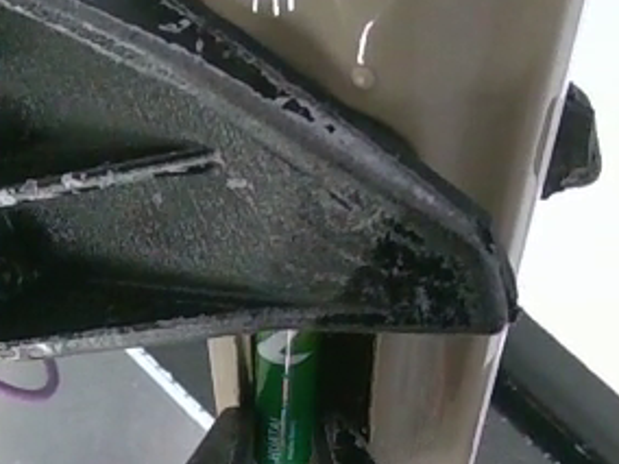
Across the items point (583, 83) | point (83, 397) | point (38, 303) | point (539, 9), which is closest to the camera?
point (539, 9)

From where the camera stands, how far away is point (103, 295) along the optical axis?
0.120 metres

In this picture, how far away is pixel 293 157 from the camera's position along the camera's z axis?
3.62 inches

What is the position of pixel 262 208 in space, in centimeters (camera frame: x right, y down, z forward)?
(-0.5, -0.3, 9.9)

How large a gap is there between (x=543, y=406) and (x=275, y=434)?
0.256 metres

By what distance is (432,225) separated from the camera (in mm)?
89

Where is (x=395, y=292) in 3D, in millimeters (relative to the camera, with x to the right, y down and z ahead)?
(10, 7, 96)

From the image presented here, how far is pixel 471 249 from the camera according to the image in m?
0.089

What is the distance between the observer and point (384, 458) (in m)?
0.128

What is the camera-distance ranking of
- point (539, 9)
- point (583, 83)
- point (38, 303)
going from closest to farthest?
point (539, 9), point (38, 303), point (583, 83)

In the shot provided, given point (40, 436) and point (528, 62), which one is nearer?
point (528, 62)

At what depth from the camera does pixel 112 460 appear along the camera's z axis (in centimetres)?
48.9

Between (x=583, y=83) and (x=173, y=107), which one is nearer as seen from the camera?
(x=173, y=107)

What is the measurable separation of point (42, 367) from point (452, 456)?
41.1 cm

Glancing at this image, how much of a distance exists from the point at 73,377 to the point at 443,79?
43.7cm

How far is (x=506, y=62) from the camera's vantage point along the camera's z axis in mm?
90

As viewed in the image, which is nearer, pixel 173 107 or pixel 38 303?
pixel 173 107

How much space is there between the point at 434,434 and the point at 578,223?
0.776 feet

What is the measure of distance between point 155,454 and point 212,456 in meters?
0.380

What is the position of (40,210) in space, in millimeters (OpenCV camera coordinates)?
(-38, -3, 121)

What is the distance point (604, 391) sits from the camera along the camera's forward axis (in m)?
0.350

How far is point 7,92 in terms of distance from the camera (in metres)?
0.111
